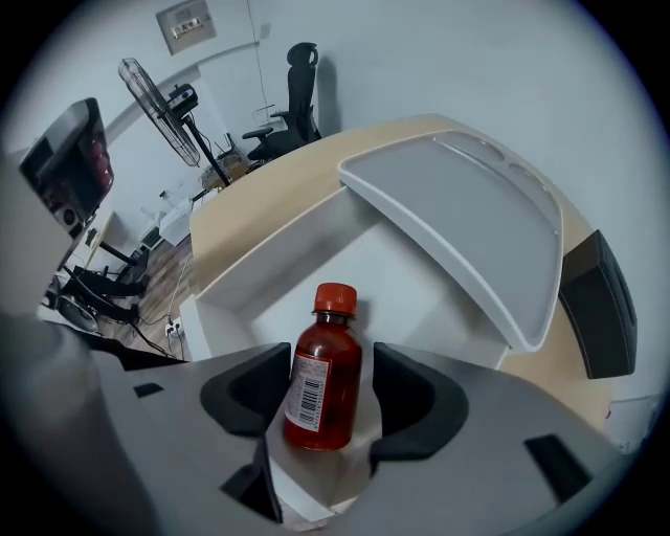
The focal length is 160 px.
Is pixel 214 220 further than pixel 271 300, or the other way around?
pixel 214 220

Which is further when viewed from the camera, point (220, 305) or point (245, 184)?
point (245, 184)

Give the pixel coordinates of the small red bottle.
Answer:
(327, 356)

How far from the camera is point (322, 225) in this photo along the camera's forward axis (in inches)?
5.81

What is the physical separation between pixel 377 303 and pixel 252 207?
24.5 cm

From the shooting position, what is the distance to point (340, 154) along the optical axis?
29.4 centimetres

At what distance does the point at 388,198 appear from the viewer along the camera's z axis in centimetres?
10.2

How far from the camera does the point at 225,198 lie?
270 millimetres

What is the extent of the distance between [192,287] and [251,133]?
4.009ft

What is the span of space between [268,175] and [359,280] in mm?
289

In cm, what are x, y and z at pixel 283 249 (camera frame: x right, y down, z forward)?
(-4.5, -1.4, 13.7)

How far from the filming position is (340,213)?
0.492ft

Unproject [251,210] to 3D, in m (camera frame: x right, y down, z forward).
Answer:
(-0.138, -0.091, 0.239)

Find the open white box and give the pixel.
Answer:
(425,289)

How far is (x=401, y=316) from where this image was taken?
5.08 inches

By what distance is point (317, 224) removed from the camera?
0.468 ft

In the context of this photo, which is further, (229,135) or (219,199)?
(229,135)

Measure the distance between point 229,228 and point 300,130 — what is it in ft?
3.811

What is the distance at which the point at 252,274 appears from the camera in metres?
0.133
